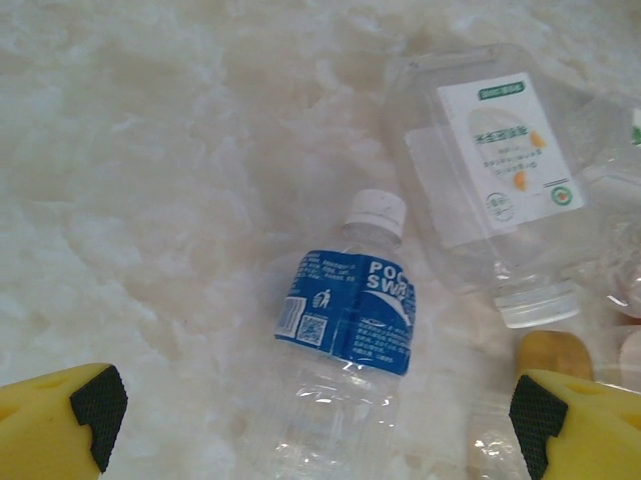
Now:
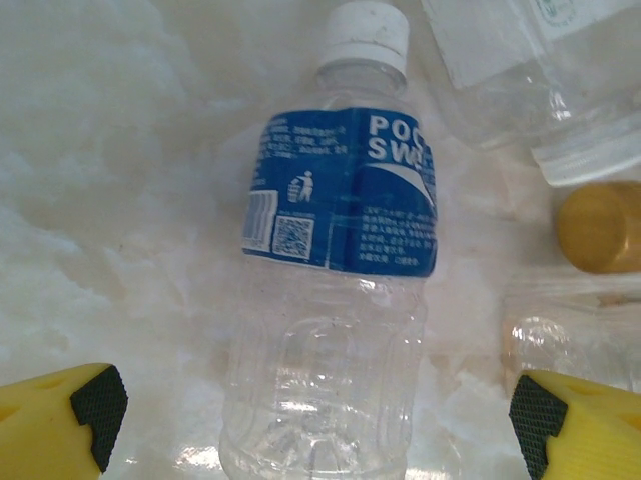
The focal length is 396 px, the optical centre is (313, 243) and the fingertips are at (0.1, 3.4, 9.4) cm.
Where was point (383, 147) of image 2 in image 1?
[377, 281]
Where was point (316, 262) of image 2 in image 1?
[324, 349]
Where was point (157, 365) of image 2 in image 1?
[189, 419]
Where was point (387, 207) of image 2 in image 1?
[375, 319]
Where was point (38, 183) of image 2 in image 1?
[143, 269]
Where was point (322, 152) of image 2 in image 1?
[338, 278]
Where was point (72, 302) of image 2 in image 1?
[141, 357]
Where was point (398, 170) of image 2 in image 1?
[384, 297]
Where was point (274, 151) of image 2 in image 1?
[308, 273]
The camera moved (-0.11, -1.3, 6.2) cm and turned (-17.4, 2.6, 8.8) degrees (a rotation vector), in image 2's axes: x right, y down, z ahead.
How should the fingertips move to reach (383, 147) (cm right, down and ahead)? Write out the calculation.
Same point in image 1: (377, 281)
Lens distortion: small
Corrected for the turn = (377, 281) rotated by (17.4, -2.6, -8.8) degrees = (355, 151)
Parallax in x = 355 − 383 = -28 px
Pixels from centre = 355 − 313 = 42 px
Depth = (focal length × move right − pixels from centre × move ahead) ÷ parallax = (396 × (-0.11) − 42 × 6.2) ÷ (-28) = (-43.56 − 260.4) ÷ (-28) = -303.96 ÷ (-28) = 10.9 cm
Right of the camera = (x − centre x) × depth ÷ focal length = (383 − 313) × 10.9 ÷ 396 = 1.9 cm
Down from the camera = (y − centre y) × depth ÷ focal length = (147 − 243) × 10.9 ÷ 396 = -2.6 cm
From the fingertips = (right, down, depth) − fingertips = (1.9, -2.6, 10.9) − (0.1, 3.4, 9.4) = (1.8, -6.0, 1.5) cm
Would closing now pinch that exact spot? no
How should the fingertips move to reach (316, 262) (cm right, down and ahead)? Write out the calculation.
Same point in image 1: (324, 349)
Lens distortion: small
Corrected for the turn = (324, 349) rotated by (17.4, -2.6, -8.8) degrees = (312, 225)
Parallax in y = 225 − 262 = -37 px
Pixels from centre = 225 − 243 = -18 px
Depth = (focal length × move down − pixels from centre × move ahead) ÷ parallax = (396 × (-1.3) − (-18) × 6.2) ÷ (-37) = (-514.8 − (-111.6)) ÷ (-37) = -403.2 ÷ (-37) = 10.9 cm
Right of the camera = (x − centre x) × depth ÷ focal length = (316 − 313) × 10.9 ÷ 396 = 0.1 cm
Down from the camera = (y − centre y) × depth ÷ focal length = (262 − 243) × 10.9 ÷ 396 = 0.5 cm
From the fingertips = (right, down, depth) − fingertips = (0.1, 0.5, 10.9) − (0.1, 3.4, 9.4) = (0.0, -2.9, 1.5) cm
Would closing now pinch that exact spot? no
